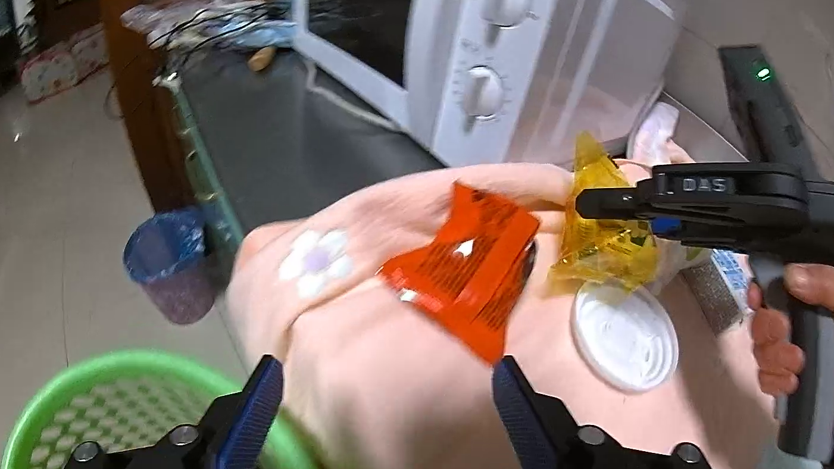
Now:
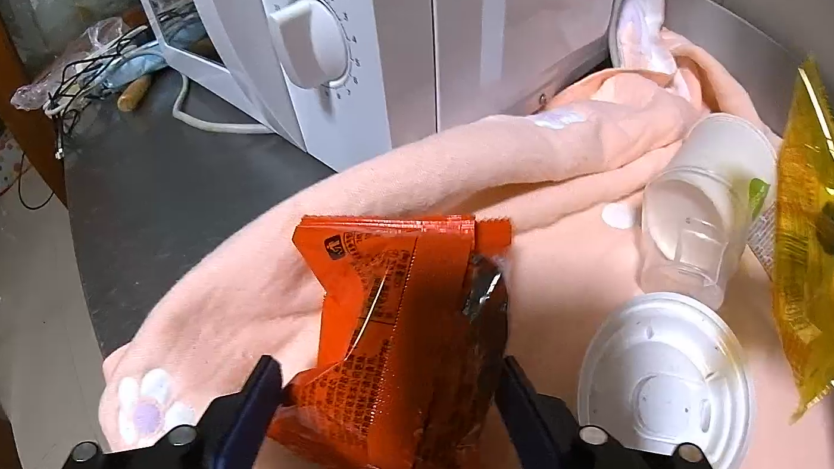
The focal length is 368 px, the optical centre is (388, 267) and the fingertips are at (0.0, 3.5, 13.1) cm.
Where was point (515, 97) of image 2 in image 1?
[561, 159]
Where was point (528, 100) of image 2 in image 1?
[568, 163]
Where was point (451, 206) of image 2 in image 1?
[522, 203]
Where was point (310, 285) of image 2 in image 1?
[444, 215]
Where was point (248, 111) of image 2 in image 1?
[381, 109]
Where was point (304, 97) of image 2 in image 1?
[451, 117]
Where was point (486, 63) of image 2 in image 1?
[557, 131]
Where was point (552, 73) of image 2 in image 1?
[584, 152]
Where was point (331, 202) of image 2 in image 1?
[471, 177]
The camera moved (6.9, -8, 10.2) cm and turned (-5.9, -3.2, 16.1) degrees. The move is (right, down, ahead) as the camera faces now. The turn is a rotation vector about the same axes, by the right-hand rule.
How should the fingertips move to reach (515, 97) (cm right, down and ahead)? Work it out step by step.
Same point in image 1: (561, 159)
Lens distortion: too large to triangulate
Depth by eye ≈ 17.7 cm
Right of the camera ≈ 6.9 cm
Down from the camera ≈ -9.2 cm
Offset = (right, down, depth) - fingertips = (6.9, -9.2, 17.7) - (0.0, 3.5, 13.1) = (6.9, -12.7, 4.6) cm
Between the fingers? no
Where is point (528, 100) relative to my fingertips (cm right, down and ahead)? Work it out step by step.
Same point in image 1: (568, 163)
Lens distortion: too large to triangulate
Depth by eye ≈ 19.2 cm
Right of the camera ≈ 8.4 cm
Down from the camera ≈ -9.9 cm
Offset = (right, down, depth) - fingertips = (8.4, -9.9, 19.2) - (0.0, 3.5, 13.1) = (8.4, -13.4, 6.1) cm
Between the fingers? no
